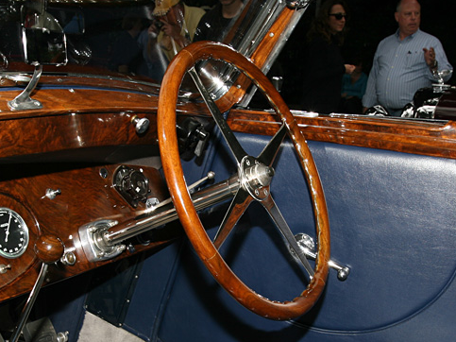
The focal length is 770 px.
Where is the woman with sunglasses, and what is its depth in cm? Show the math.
Pixel: (326, 59)
Edges: (318, 112), (333, 0)
Size in the image = sqrt((333 - 318)^2 + (112 - 0)^2) = 113 px
Real size ≈ 71.1 cm
Depth = focal length * real size / size in the image = 770 * 71.1 / 113 = 484.5 cm
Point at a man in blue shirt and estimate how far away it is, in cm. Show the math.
Pixel: (404, 61)
Edges: (385, 108), (420, 5)
Size in the image = sqrt((420 - 385)^2 + (108 - 5)^2) = 109 px
Real size ≈ 66.0 cm
Depth = focal length * real size / size in the image = 770 * 66.0 / 109 = 466.2 cm
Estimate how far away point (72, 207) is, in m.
2.328
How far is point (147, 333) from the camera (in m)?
2.885
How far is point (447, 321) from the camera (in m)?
2.195
